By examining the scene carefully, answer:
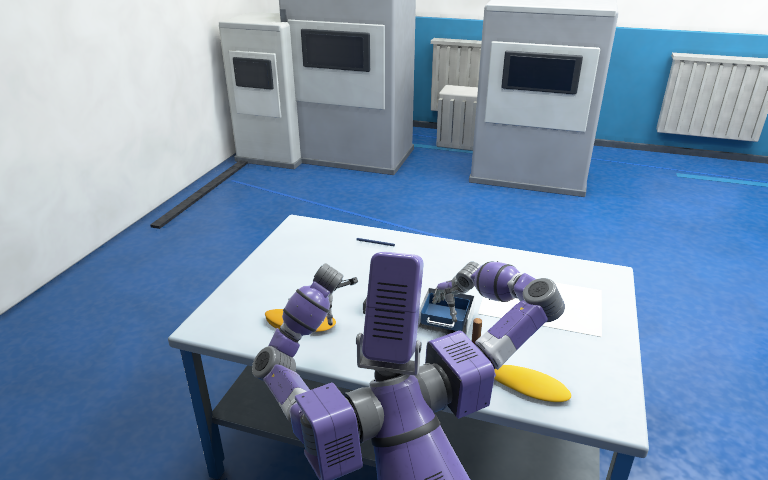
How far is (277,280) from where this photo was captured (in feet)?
7.77

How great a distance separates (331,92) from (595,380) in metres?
3.71

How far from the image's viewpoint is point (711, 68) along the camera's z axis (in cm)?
509.6

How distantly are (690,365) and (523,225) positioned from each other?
1.63 meters

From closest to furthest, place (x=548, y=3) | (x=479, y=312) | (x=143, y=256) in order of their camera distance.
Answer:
(x=479, y=312) < (x=143, y=256) < (x=548, y=3)

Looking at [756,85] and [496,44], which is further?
[756,85]

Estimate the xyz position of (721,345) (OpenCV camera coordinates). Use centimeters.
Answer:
(184.9, 57.8, 318.6)

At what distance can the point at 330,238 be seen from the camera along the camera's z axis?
104.90 inches

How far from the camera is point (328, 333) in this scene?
2.08 meters

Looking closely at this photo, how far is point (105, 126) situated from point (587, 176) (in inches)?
143.38

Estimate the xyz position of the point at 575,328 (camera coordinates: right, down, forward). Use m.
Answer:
(0.689, 0.319, 2.093)

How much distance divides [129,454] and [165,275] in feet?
4.77

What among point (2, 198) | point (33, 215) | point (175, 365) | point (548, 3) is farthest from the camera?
point (548, 3)

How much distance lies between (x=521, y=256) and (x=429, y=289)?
0.56 metres

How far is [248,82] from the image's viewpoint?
4.96 meters

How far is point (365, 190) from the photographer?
490.7 centimetres

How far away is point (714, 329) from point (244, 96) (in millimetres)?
3976

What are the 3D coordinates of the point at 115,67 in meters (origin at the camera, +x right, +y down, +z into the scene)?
(-1.835, -1.179, 3.973)

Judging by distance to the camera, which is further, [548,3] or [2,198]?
[548,3]

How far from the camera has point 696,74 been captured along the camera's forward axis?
16.911 feet

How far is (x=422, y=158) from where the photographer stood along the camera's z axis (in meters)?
5.52

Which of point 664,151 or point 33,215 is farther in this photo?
point 664,151

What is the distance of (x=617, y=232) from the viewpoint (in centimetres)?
427.7
